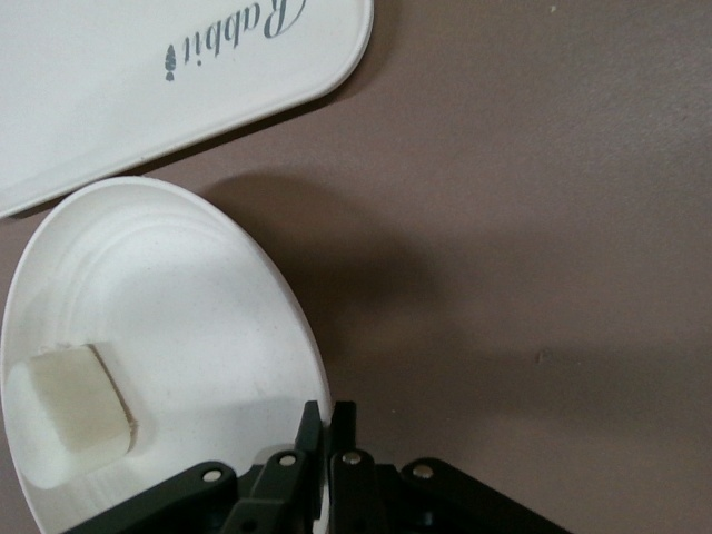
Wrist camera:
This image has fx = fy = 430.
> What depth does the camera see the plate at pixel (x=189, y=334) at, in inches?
Approximately 7.9 inches.
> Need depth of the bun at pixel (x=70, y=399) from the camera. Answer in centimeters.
Approximately 20.1 centimeters.
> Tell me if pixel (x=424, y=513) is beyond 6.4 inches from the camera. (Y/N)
N.
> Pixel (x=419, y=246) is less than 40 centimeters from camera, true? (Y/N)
Y.
